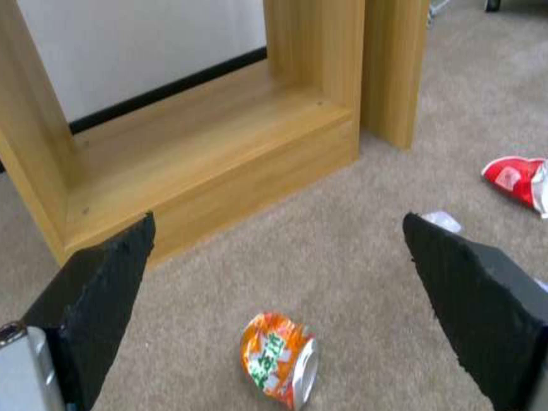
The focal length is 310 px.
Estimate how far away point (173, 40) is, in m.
0.969
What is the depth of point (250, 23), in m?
1.051
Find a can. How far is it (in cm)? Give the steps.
Location: (279, 348)
Opposite edges: (241, 339), (315, 376)
Size in pixels = √((315 - 241)² + (376 - 339)²) = 83 px
Real size ≈ 9.4 cm
Depth = focal length · real size / size in pixels = 310 · 9.4 / 83 = 35.1 cm
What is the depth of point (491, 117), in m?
0.668
